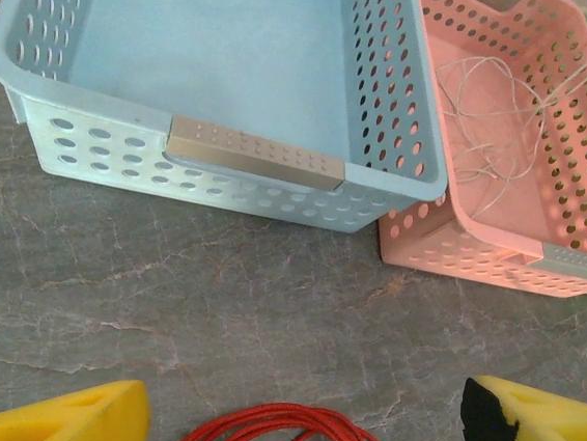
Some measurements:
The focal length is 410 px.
Would a 20 centimetres advance along the gripper axis move the fingertips beyond the level of the blue basket located at (x=285, y=109)?
Options: Yes | No
No
which way should the gripper go, right or left, to line up with the pink basket located at (x=585, y=187)?
Options: left | right
right
In the image, going from the blue basket located at (x=285, y=109) to the pink basket located at (x=585, y=187), is the direction up or down?
Options: down | up
down
From the viewpoint of the camera, is the blue basket located at (x=285, y=109) to the right or left of the pink basket located at (x=585, y=187)?
Options: right | left
left
If the gripper moves 62 centimetres straight forward, do its fingertips overshoot the position level with the pink basket located at (x=585, y=187)?
Options: Yes | No
Yes
